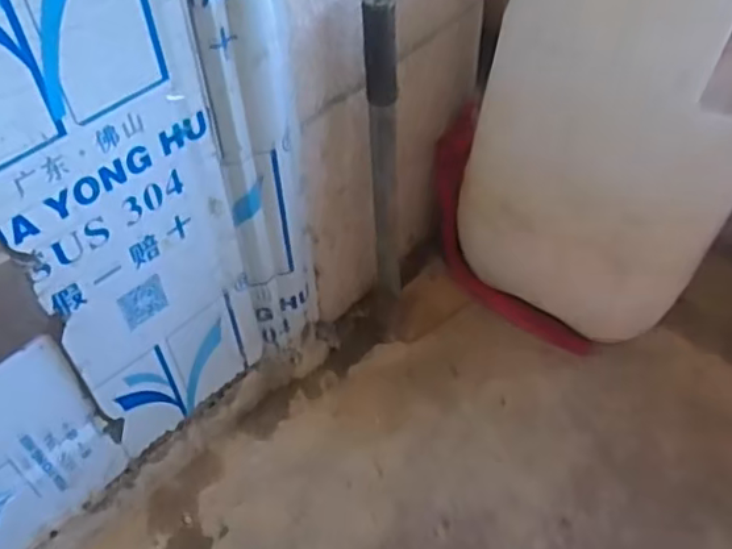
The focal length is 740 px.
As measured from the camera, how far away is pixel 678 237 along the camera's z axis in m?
0.701

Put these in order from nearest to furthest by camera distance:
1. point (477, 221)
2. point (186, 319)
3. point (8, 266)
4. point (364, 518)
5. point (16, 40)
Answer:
point (16, 40)
point (8, 266)
point (186, 319)
point (364, 518)
point (477, 221)

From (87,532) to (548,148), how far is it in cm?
58.3

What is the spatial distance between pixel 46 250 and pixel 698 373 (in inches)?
27.89

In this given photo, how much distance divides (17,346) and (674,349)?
68.6 cm

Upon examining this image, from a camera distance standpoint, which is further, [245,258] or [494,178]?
[494,178]

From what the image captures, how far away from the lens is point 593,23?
2.112 feet

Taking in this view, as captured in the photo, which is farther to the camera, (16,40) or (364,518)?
(364,518)

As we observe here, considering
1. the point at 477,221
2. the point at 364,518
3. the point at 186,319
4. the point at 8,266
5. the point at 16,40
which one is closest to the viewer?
the point at 16,40

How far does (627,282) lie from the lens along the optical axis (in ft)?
2.410

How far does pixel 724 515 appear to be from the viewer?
72.3cm

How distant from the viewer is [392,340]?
33.90 inches

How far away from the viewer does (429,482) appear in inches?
29.86

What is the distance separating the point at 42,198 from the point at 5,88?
79mm

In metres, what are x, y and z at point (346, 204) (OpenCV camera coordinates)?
(-0.021, -0.074, 0.796)

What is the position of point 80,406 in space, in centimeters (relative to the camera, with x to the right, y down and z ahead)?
(-24.5, 11.4, 62.3)

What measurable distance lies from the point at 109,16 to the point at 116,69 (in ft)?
0.112

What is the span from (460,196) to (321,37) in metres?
0.277

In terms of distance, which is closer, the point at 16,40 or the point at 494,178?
the point at 16,40

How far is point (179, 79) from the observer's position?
0.518 m

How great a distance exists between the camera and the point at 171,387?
0.687 m

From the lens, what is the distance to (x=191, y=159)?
0.564 m

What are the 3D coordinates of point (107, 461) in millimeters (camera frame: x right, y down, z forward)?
(-240, 174, 671)
